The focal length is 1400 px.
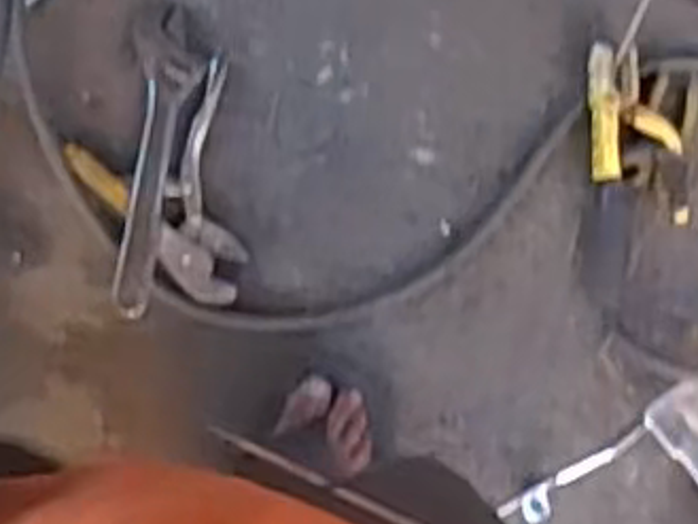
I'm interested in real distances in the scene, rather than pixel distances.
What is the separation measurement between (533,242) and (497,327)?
8.7cm

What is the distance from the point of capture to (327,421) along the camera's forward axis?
1.26 m

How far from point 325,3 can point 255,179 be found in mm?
181

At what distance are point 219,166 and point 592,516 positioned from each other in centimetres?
48.1

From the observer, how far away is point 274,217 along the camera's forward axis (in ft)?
4.28

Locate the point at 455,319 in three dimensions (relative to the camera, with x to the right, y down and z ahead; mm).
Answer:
(100, 54, 1314)

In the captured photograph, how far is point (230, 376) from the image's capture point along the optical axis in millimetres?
1287

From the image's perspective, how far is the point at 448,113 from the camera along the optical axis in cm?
132.8

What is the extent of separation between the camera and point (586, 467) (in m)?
1.29

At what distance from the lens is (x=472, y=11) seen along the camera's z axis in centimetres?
133.5

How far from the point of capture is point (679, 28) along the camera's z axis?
1.34 m

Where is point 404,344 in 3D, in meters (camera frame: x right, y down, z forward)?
(0.052, 0.078, 1.309)

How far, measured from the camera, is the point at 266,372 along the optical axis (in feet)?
4.23

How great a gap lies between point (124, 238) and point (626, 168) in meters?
0.47

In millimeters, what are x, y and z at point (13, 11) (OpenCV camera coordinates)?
(-300, -224, 1256)

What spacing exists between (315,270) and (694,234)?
14.40 inches

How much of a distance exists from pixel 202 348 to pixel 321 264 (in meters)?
0.14

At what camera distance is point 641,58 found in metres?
1.33
